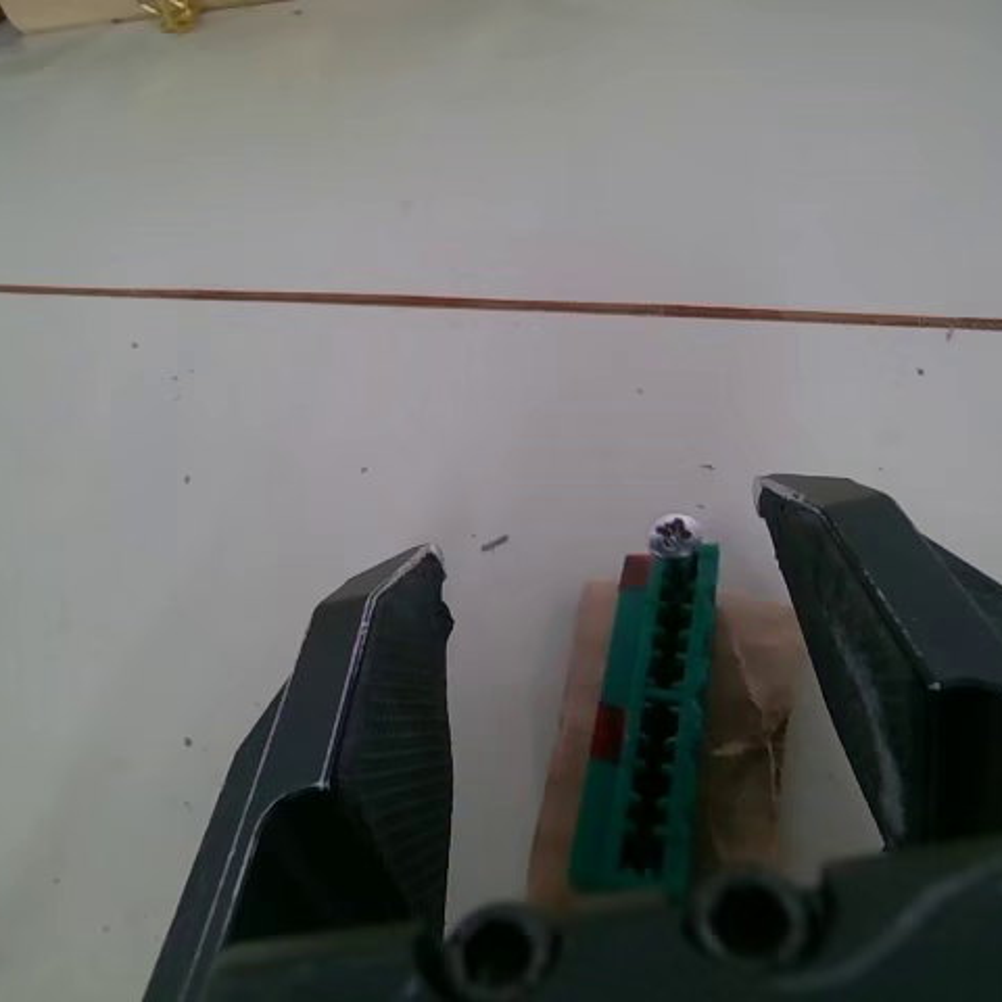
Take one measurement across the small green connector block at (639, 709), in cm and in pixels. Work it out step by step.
Actual size ≈ 1.3 cm
Edges: (598, 706), (706, 716)
Size in the image = sqrt((706 - 598)^2 + (716 - 706)^2) = 108 px
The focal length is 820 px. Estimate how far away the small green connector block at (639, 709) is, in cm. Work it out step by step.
Distance = focal length * actual size / size in the image = 820 * 1.3 / 108 = 9.9 cm
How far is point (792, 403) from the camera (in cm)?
12.9
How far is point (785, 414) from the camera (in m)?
0.13
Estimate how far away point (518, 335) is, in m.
0.15
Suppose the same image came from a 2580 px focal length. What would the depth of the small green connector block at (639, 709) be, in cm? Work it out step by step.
Distance = focal length * actual size / size in the image = 2580 * 1.3 / 108 = 31.1 cm
